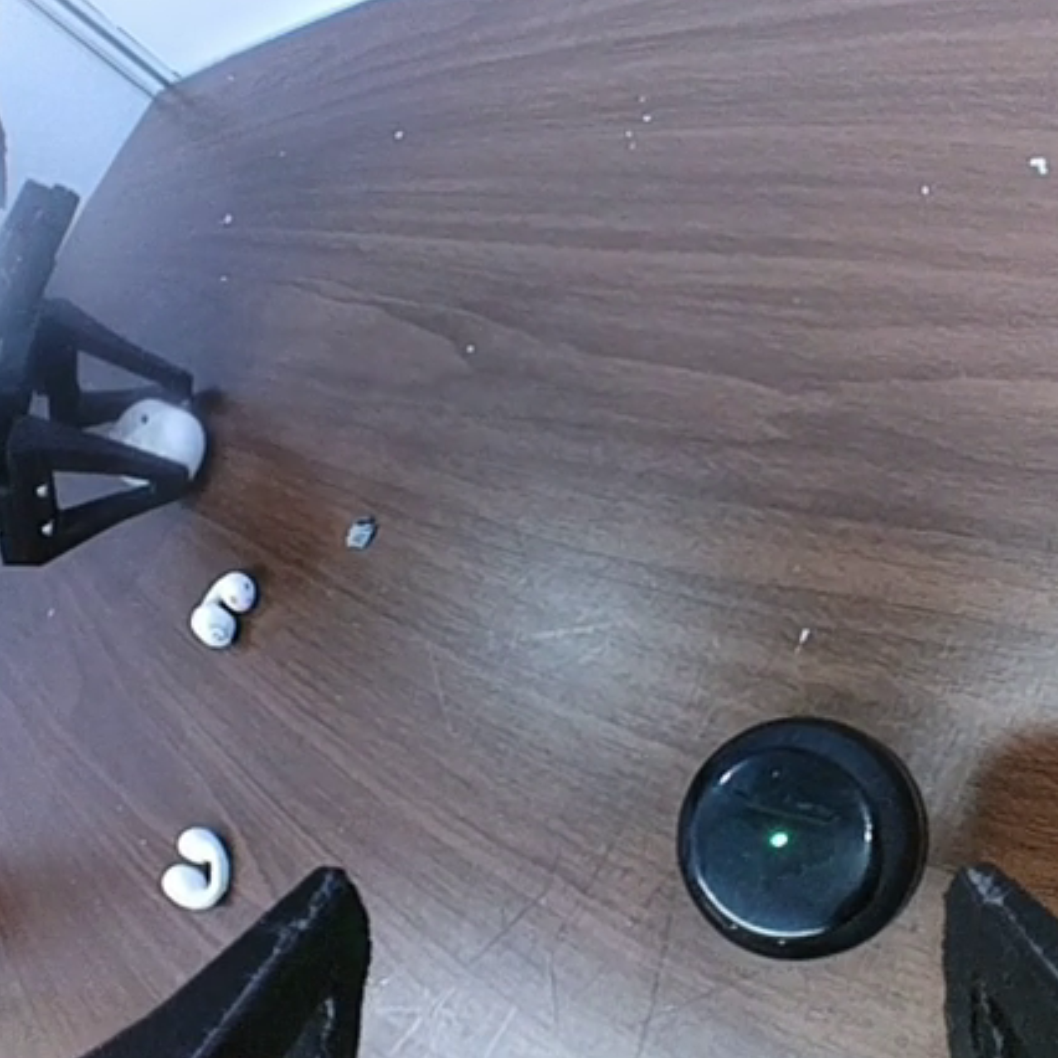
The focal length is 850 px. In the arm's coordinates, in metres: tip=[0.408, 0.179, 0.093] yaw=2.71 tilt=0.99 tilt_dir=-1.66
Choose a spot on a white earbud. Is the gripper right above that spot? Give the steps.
White earbud: at (199, 882)
Where the gripper would land: (809, 906)
Offset right in the image ~ -0.208 m
Offset up in the image ~ -0.003 m
Image right, in the arm's axes = (cos(yaw), sin(yaw)) = (cos(2.71), sin(2.71)) = (-0.908, 0.418)
Image up, in the arm's axes = (-sin(yaw), cos(yaw)) = (-0.418, -0.908)
Move = offset right * image right + offset up * image up = -0.208 * (-0.908, 0.418) + (-0.003) * (-0.418, -0.908) = (0.190, -0.084) m
New position = tip + move = (0.408, 0.179) + (0.190, -0.084) = (0.598, 0.095) m
Distance to move = sqrt(0.190**2 + (-0.084)**2) = 0.208 m
Lined up (within 0.02 m)? 0.208 >= 0.02, so no
